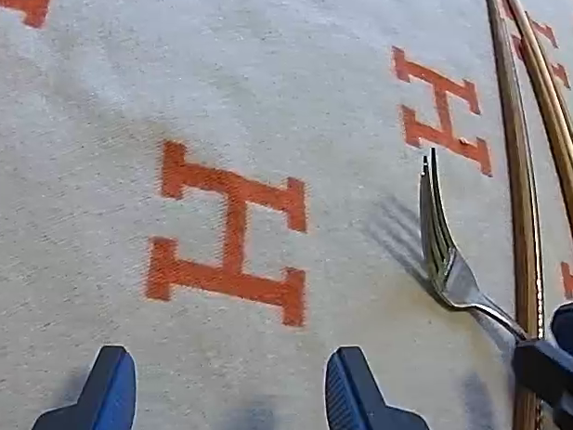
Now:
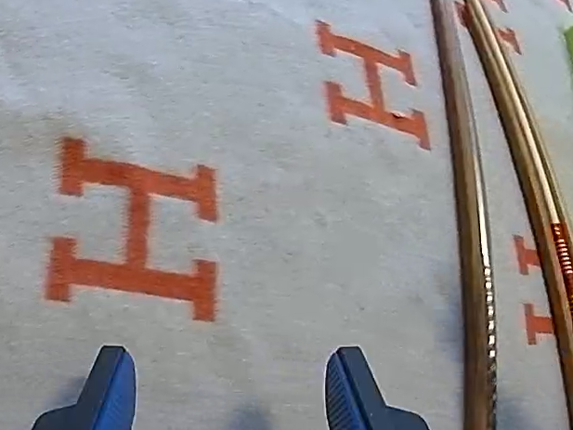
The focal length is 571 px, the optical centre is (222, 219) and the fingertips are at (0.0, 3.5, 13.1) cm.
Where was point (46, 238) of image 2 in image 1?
[147, 237]
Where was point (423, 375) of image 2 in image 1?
[479, 389]
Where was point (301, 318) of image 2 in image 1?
[377, 328]
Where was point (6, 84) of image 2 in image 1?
[107, 83]
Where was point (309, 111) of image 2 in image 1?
[386, 133]
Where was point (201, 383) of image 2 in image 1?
[288, 385]
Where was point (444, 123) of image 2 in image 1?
[503, 151]
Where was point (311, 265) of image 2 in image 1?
[387, 279]
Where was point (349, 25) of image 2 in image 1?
[419, 52]
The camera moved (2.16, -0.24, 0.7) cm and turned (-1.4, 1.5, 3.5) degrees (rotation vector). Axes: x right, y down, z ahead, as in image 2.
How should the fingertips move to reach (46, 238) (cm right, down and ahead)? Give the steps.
In image 1: (147, 237)
Lens distortion: small
Without the rotation = (147, 237) rotated by (1.4, -1.5, -3.5) degrees = (133, 228)
Parallax in x = 133 - 46 = 87 px
Pixels from centre = 133 - 222 = -89 px
Depth = (focal length * move right - pixels from centre * move ahead) / parallax = (571 * 2.16 - (-89) * 0.7) / 87 = (1233.36 - (-62.3)) / 87 = 1295.66 / 87 = 14.9 cm
Right of the camera = (x - centre x) * depth / focal length = (46 - 222) * 14.9 / 571 = -4.6 cm
Down from the camera = (y - centre y) * depth / focal length = (238 - 219) * 14.9 / 571 = 0.5 cm
From the fingertips = (right, down, depth) - fingertips = (-4.6, 0.5, 14.9) - (0.0, 3.5, 13.1) = (-4.6, -3.0, 1.8) cm
Would the fingertips close on that exact spot? no
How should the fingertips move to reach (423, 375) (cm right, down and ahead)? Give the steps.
In image 1: (479, 389)
Lens distortion: too large to triangulate
Estimated depth ~ 17.2 cm
Right of the camera ~ 6.5 cm
Down from the camera ~ 5.0 cm
From the fingertips = (right, down, depth) - fingertips = (6.5, 5.0, 17.2) - (0.0, 3.5, 13.1) = (6.5, 1.5, 4.1) cm
Would the fingertips close on that exact spot? no
